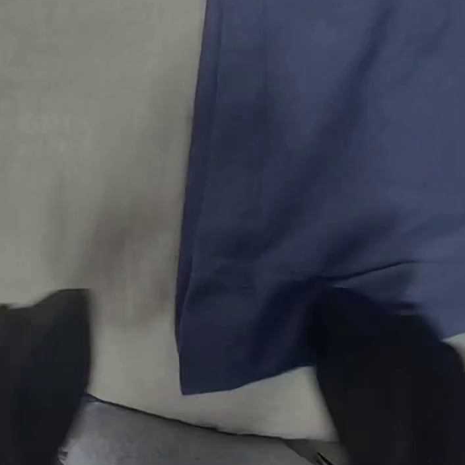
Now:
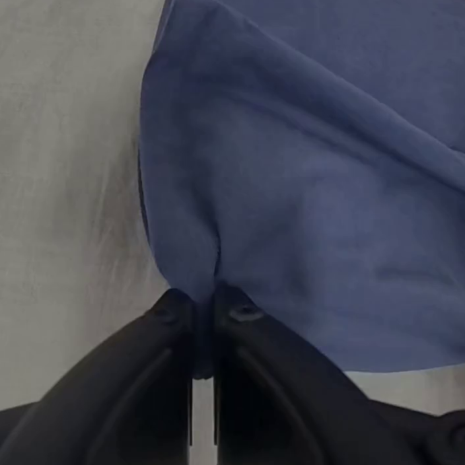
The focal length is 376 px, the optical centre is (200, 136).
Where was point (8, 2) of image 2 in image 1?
out of view
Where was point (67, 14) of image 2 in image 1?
out of view
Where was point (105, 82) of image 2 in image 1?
out of view
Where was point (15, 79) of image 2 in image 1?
out of view
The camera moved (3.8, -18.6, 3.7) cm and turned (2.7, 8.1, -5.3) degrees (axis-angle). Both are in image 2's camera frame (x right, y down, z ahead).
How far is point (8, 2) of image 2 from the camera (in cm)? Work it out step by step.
Match in image 1: out of view, so can't triangulate
Estimated depth ≈ 23.7 cm
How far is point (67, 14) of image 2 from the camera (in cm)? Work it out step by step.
Match in image 1: out of view, so can't triangulate
Estimated depth ≈ 23.8 cm
